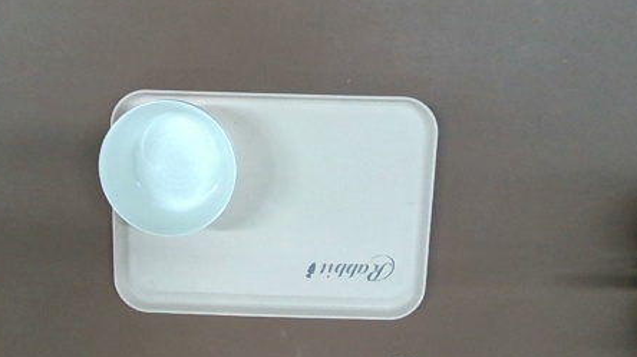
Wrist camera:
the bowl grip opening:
11.9 cm
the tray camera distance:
54.1 cm
